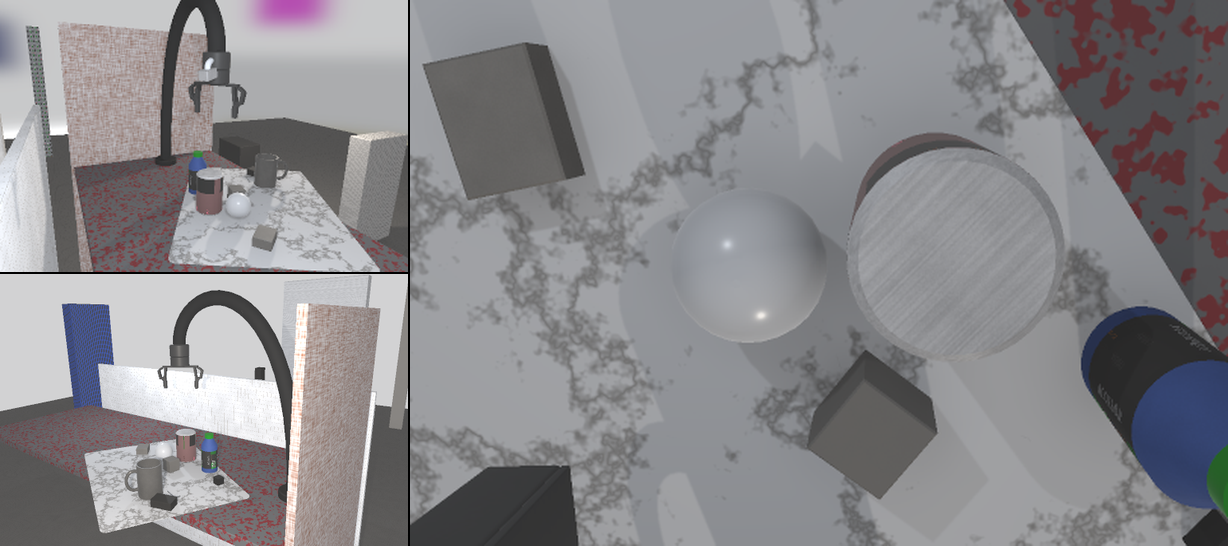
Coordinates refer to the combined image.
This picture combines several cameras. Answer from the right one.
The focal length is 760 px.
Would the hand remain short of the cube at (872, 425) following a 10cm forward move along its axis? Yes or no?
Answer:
Yes.
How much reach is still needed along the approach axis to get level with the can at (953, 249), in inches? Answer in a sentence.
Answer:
Ignoring sideways offset, the can at (953, 249) is ahead of the fingertips along the gripper's axis by 6.3in.
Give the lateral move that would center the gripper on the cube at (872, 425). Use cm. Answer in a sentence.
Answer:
The side-to-side move that centers the gripper on the cube at (872, 425) is 2.0cm left.
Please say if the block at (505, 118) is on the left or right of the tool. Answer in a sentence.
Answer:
The block at (505, 118) is positioned to the gripper's left.
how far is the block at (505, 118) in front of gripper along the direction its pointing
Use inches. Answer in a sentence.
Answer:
Depth-wise, along the approach, the block at (505, 118) lies in front of the fingers by 9.5in.
